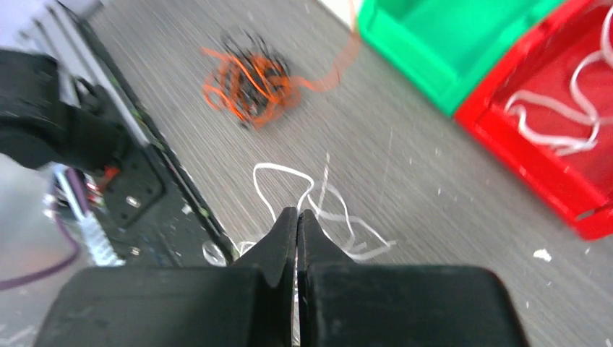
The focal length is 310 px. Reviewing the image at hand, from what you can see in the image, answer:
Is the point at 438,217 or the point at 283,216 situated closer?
the point at 283,216

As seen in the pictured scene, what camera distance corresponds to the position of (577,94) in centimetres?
23.7

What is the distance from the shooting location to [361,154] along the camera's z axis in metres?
0.285

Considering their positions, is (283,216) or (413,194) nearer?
(283,216)

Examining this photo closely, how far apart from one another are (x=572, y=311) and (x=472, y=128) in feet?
0.471

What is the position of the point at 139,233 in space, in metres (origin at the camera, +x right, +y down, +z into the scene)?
(-0.176, 0.060, 0.334)

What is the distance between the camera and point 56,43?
0.465 m

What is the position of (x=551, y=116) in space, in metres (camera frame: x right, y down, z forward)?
(0.194, -0.048, 0.241)

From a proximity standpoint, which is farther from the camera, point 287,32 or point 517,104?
point 287,32

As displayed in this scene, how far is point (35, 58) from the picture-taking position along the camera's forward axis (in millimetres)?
269

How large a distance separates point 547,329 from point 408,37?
0.237 metres

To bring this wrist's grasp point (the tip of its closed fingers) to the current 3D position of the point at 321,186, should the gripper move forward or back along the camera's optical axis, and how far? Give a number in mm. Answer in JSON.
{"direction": "forward", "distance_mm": 140}

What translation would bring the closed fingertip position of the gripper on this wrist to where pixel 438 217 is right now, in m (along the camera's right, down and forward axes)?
(0.113, 0.015, 0.104)

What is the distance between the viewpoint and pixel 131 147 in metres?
0.361

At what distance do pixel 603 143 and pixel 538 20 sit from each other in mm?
111

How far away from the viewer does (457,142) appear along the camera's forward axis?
26.2 cm

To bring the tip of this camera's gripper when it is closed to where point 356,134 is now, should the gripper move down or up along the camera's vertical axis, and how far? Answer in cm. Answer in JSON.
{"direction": "up", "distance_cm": 5.8}

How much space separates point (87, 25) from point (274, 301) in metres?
0.576

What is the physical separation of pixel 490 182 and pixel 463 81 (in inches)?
3.32

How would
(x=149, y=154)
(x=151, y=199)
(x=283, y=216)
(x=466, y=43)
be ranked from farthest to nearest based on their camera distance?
(x=149, y=154) > (x=151, y=199) > (x=466, y=43) > (x=283, y=216)

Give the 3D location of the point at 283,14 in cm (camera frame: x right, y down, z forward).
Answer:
(-2.1, -18.4, 35.0)

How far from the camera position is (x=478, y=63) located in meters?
0.212

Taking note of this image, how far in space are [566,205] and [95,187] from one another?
0.450 metres

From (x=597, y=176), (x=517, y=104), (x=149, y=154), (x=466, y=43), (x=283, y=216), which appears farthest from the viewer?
(x=149, y=154)

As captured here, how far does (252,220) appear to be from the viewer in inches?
11.92

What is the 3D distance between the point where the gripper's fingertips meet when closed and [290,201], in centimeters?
14.6

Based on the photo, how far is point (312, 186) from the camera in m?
0.292
